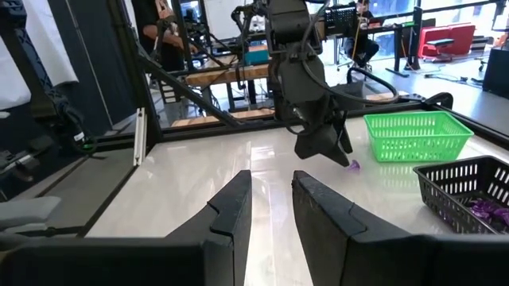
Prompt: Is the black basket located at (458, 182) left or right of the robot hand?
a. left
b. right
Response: b. right

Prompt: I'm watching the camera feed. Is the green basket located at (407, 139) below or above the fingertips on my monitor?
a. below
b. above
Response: b. above

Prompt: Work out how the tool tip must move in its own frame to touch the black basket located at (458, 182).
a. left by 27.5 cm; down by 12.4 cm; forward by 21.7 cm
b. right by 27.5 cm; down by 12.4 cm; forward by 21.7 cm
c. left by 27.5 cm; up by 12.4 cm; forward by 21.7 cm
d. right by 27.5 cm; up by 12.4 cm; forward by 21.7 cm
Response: b. right by 27.5 cm; down by 12.4 cm; forward by 21.7 cm

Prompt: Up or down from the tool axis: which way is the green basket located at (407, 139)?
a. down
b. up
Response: a. down

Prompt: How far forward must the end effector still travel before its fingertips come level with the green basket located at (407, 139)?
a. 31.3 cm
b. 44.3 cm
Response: a. 31.3 cm

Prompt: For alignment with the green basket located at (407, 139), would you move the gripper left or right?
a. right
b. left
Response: a. right

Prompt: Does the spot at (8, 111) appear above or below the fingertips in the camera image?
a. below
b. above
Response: b. above

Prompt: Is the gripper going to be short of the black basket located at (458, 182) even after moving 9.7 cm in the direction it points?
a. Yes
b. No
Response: a. Yes

